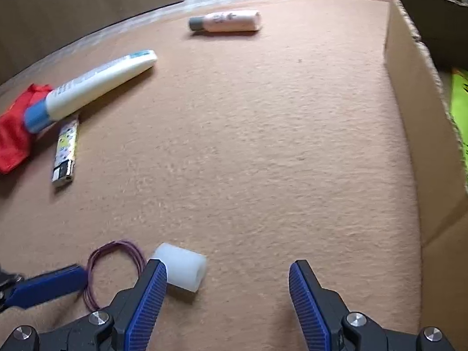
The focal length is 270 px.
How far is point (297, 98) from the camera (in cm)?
17.9
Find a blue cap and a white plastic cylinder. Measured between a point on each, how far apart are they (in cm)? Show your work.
Blue cap: at (37, 118), depth ≈ 21.0 cm
White plastic cylinder: at (184, 266), depth ≈ 14.2 cm
Difference in the image plane ≈ 19.5 cm
Depth difference = 21.0 - 14.2 = 6.8 cm
Straight-line distance = √(difference in the image plane² + depth difference²) = √(19.5² + 6.8²) = 20.7 cm
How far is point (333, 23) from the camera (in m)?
0.206
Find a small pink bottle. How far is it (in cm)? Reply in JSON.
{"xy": [238, 21], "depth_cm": 21.6}
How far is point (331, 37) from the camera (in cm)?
19.8
